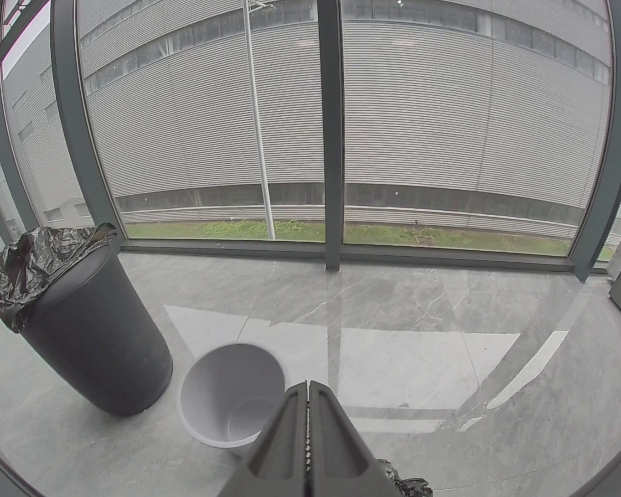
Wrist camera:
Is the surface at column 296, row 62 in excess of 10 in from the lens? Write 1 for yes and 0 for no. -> 1
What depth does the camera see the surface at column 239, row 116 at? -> Roughly 94.8 cm
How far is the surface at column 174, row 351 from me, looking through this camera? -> Roughly 73.1 cm
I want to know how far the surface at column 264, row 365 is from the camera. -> Roughly 48.8 cm
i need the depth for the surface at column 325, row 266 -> Roughly 111.9 cm
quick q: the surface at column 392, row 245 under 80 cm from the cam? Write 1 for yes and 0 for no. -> 0
